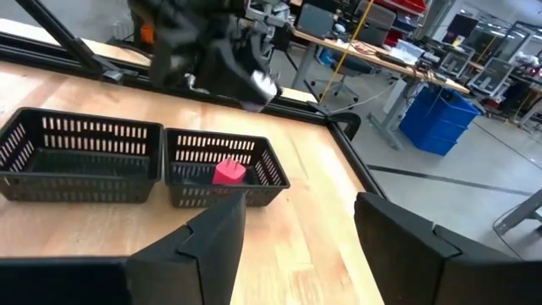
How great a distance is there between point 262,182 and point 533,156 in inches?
211.46

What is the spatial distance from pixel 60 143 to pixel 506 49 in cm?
619.0

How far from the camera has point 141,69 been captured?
538 millimetres

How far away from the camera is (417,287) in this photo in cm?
6.5

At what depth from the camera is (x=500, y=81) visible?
15.378 feet

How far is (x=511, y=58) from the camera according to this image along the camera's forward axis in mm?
4532

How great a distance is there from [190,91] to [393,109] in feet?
8.998

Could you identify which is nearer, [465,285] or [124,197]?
[465,285]

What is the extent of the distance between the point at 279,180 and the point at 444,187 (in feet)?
8.420

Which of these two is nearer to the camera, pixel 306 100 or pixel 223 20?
pixel 223 20

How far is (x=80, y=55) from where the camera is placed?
465 millimetres

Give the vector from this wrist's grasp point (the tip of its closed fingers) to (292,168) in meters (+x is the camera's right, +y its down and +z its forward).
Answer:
(0.024, 0.006, 0.367)

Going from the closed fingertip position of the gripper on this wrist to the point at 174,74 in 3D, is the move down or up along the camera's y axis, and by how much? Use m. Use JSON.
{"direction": "up", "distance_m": 0.091}

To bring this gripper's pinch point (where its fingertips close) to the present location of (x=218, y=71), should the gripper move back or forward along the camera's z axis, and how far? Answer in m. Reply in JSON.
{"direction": "forward", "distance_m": 0.160}

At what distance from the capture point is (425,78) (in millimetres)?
2333

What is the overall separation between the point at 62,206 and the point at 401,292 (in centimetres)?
33.2

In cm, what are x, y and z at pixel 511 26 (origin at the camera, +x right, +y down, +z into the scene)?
(388.6, -207.8, 440.7)

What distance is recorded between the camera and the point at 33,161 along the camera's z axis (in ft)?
1.023

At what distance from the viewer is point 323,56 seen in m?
3.627

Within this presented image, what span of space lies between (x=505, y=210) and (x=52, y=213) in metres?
3.226

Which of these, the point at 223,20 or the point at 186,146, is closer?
the point at 223,20

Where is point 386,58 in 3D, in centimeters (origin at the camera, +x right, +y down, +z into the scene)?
(96.1, -81.1, 229.1)

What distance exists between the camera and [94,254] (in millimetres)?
257

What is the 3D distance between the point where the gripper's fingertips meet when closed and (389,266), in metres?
0.041

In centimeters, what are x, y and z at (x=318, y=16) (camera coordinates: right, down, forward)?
(32.6, -97.2, 191.8)

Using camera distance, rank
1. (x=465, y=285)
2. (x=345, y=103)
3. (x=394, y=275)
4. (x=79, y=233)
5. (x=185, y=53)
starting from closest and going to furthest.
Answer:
(x=465, y=285) < (x=394, y=275) < (x=185, y=53) < (x=79, y=233) < (x=345, y=103)

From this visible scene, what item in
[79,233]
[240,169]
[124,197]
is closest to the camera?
[79,233]
